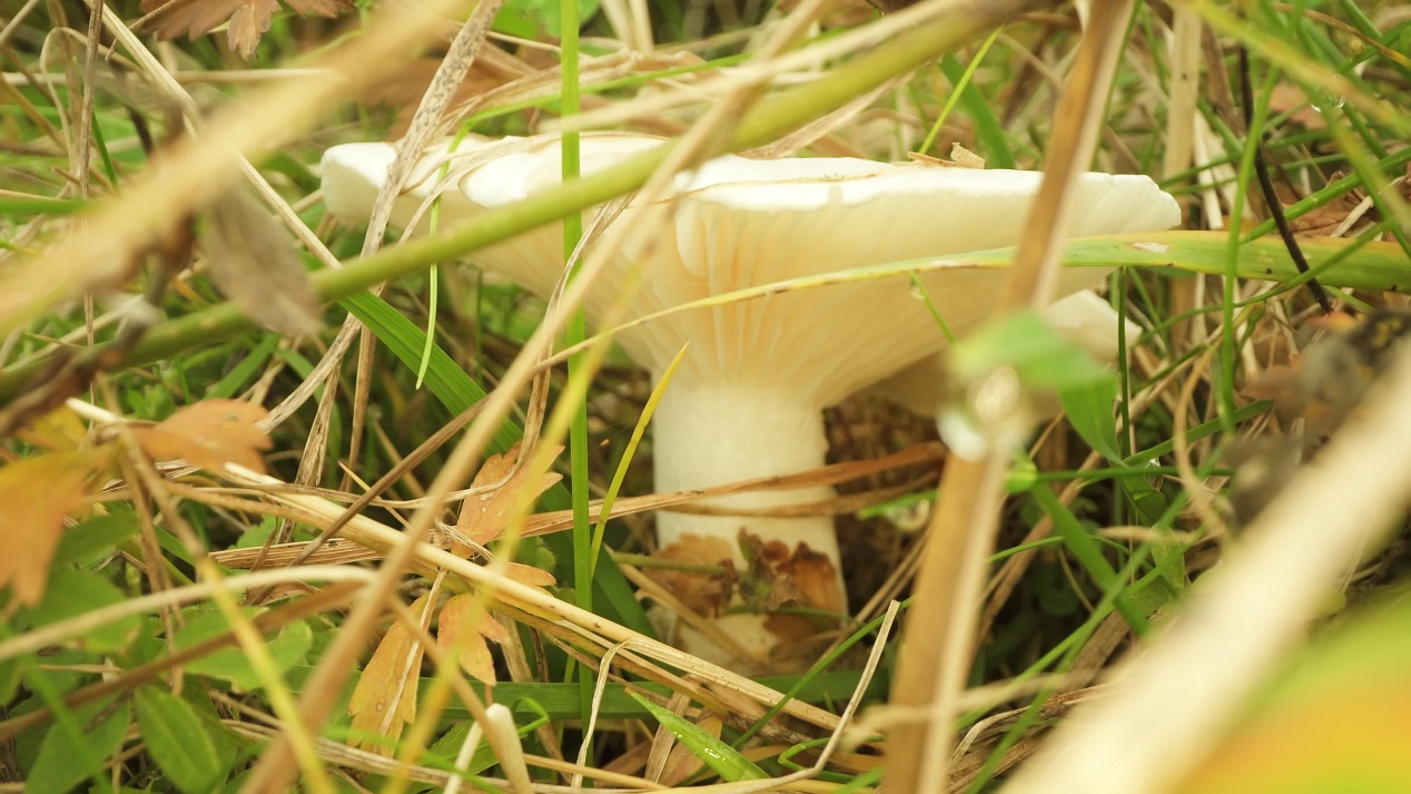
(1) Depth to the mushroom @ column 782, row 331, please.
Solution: 0.144 m
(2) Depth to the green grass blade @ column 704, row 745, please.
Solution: 0.110 m
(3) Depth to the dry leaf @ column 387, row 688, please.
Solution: 0.104 m
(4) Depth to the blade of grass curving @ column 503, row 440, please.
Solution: 0.130 m
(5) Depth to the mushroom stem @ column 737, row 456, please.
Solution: 0.153 m
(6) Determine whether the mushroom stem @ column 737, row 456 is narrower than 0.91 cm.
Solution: no
